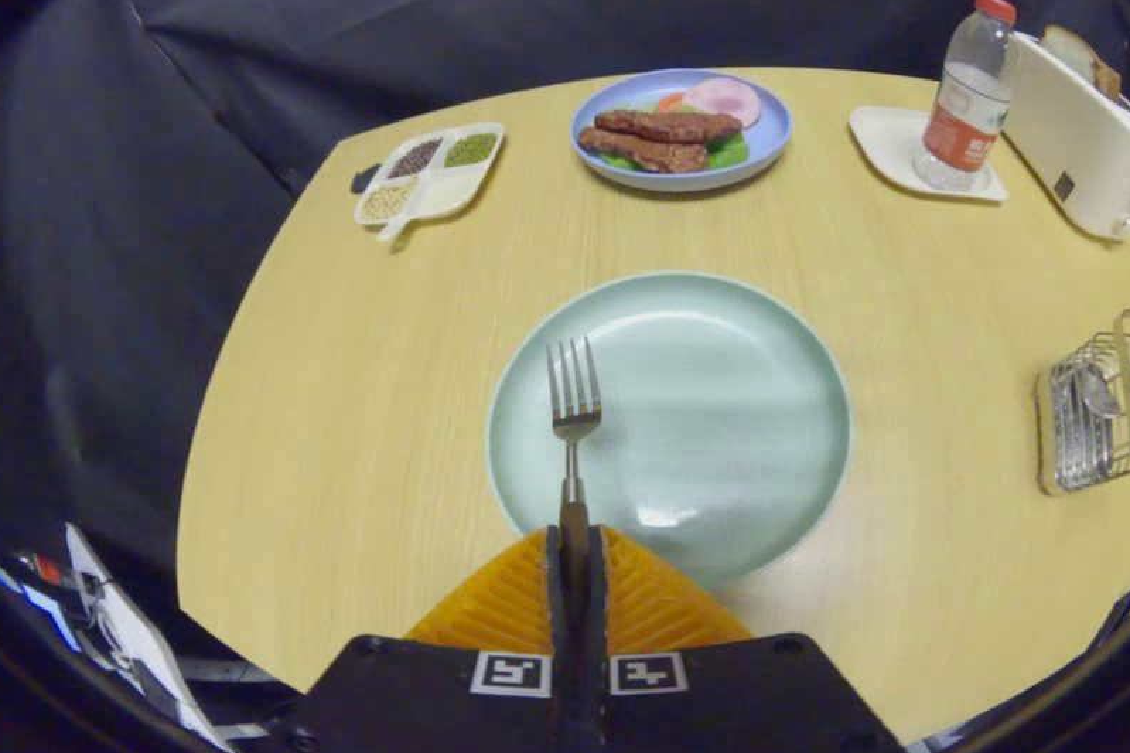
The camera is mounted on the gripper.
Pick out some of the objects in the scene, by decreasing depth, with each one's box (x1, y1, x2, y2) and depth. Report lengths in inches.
white divided tray: [354, 122, 503, 242]; 17.1 in
pink ham slice: [683, 78, 762, 129]; 15.5 in
blue plate: [570, 69, 792, 192]; 14.3 in
grilled brown meat: [595, 110, 742, 144]; 14.0 in
grilled brown meat: [578, 127, 707, 173]; 13.9 in
white divided tray: [849, 106, 1008, 204]; 13.2 in
light green plate: [487, 273, 853, 587]; 10.0 in

